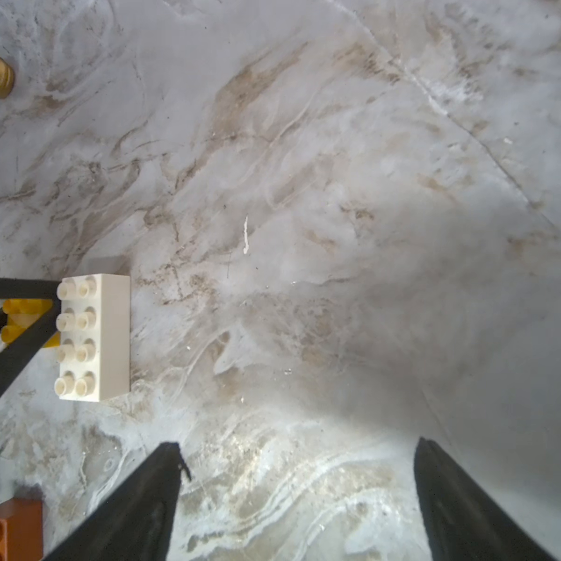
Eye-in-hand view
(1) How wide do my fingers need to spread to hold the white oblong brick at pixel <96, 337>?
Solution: 0.038 metres
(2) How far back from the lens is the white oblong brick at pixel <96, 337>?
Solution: 0.168 metres
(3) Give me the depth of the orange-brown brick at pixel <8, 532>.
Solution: 0.185 metres
